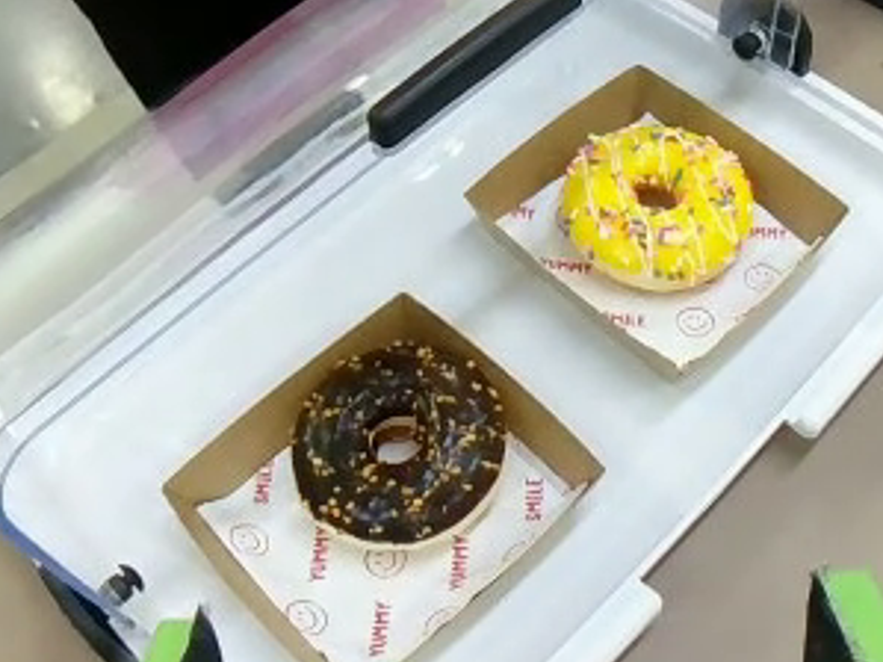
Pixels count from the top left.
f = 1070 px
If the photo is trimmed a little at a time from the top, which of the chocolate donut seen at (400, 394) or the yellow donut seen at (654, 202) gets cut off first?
the yellow donut
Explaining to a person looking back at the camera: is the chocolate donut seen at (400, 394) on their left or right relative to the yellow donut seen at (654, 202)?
right
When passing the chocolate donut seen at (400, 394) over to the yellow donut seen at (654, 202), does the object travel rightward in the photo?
yes
